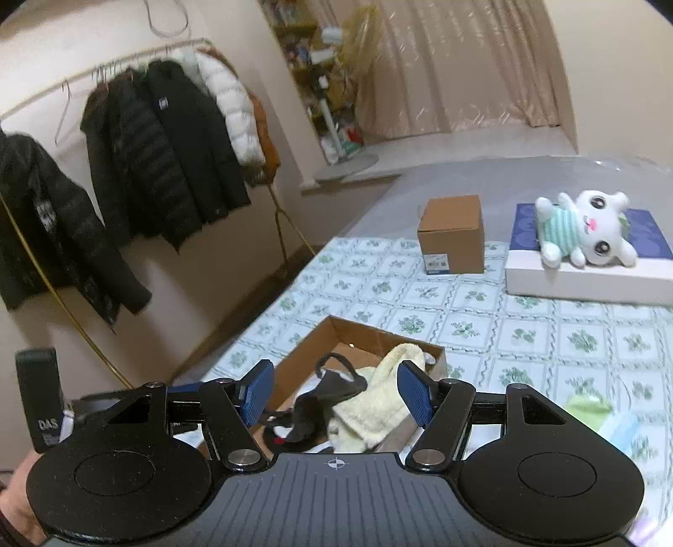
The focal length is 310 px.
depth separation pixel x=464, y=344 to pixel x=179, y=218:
45.3 centimeters
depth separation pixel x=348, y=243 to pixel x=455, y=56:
58.5 centimeters
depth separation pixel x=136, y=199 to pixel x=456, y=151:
43.2 centimeters
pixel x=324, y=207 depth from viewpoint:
180.5 centimeters
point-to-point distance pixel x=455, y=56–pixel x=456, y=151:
76.8 centimeters
